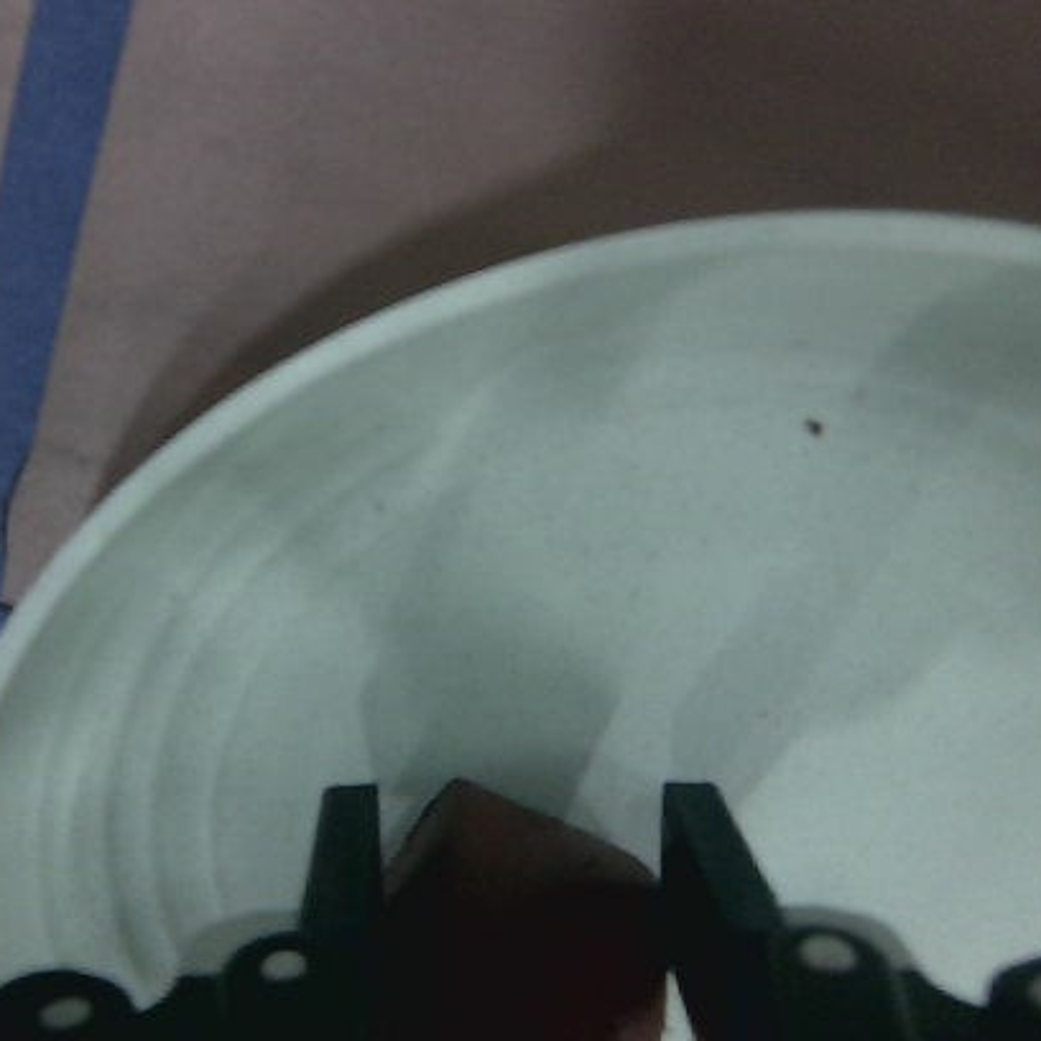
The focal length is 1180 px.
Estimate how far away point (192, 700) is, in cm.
15.6
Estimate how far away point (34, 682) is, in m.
0.13
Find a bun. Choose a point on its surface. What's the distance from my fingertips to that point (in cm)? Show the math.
Where the fingertips would meet: pixel (518, 856), depth: about 16.0 cm
Bun: pixel (503, 912), depth: about 14.1 cm
Forward = object depth - fingertip depth = 14.1 - 16.0 = -1.9 cm
Right of the fingertips: about -0.3 cm
Down from the fingertips: about 0.0 cm
Distance = sqrt(forward^2 + right^2 + down^2) = sqrt((-1.9)^2 + (-0.3)^2 + 0.0^2) = 1.9 cm
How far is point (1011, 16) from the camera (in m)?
0.13
